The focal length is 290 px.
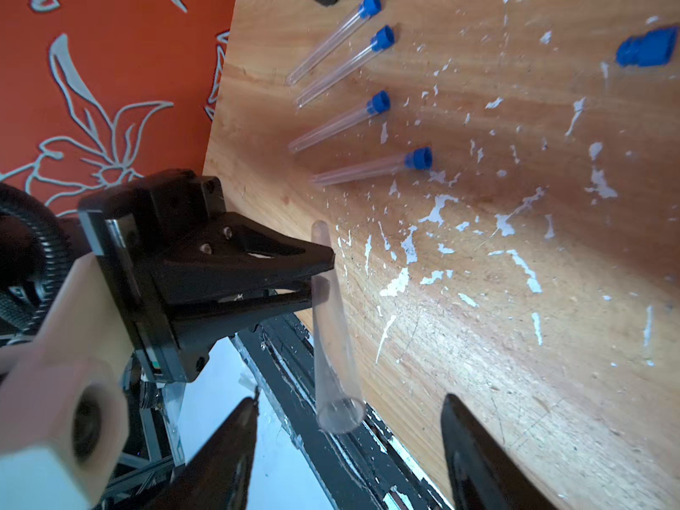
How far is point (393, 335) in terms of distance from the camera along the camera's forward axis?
0.26m

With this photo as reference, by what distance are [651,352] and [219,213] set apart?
0.25 m

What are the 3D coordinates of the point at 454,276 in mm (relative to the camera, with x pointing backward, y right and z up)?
(-224, 91, -16)

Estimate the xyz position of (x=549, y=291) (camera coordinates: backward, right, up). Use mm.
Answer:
(-178, 134, -22)

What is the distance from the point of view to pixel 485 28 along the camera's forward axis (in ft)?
0.69

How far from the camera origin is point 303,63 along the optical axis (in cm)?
37.2

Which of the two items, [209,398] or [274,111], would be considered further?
[209,398]

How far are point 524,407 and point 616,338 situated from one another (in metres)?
0.07

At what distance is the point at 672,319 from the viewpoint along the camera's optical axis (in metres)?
0.14

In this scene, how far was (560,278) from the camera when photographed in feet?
0.57

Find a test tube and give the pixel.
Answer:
(334, 335)

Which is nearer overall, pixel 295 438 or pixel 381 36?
pixel 381 36

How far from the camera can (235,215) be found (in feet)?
0.59

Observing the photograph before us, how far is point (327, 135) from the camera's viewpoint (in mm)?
338

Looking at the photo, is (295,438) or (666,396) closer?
(666,396)

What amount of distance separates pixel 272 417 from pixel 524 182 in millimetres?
403

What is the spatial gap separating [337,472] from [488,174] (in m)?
0.32

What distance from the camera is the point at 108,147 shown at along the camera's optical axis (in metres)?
0.57
